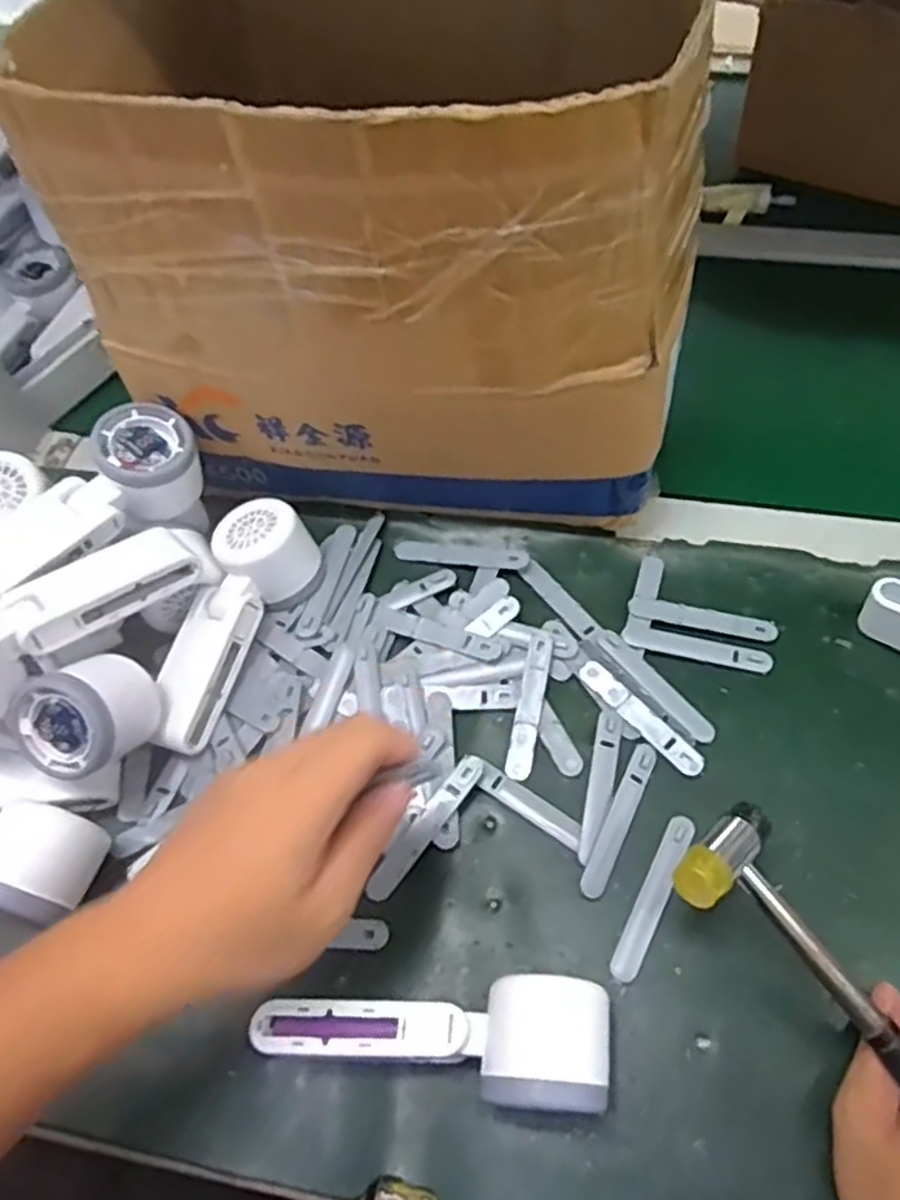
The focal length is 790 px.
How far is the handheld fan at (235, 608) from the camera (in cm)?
50.1
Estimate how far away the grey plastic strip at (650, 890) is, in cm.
43.9
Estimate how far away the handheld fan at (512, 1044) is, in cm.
38.5
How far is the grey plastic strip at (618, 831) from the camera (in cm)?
46.0
